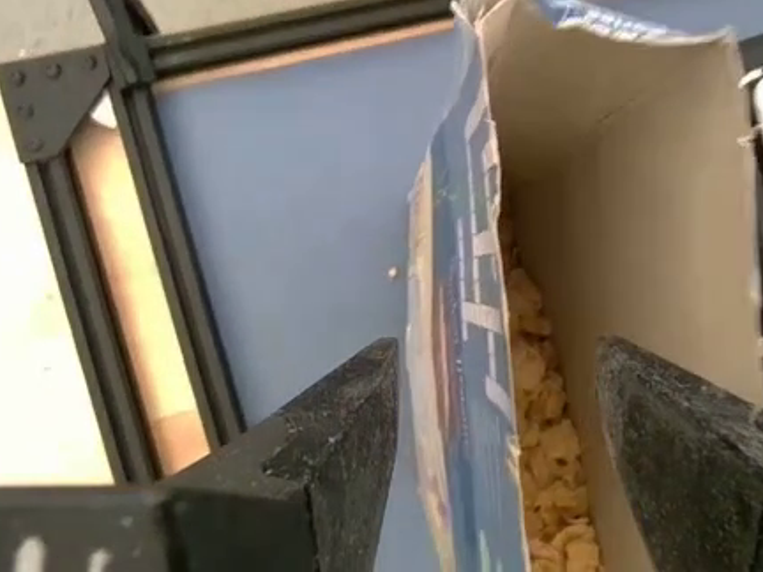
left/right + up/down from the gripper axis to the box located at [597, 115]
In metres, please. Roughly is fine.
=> right: 0.04 metres and up: 0.03 metres
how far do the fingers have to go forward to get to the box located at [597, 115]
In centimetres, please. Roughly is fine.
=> about 12 centimetres
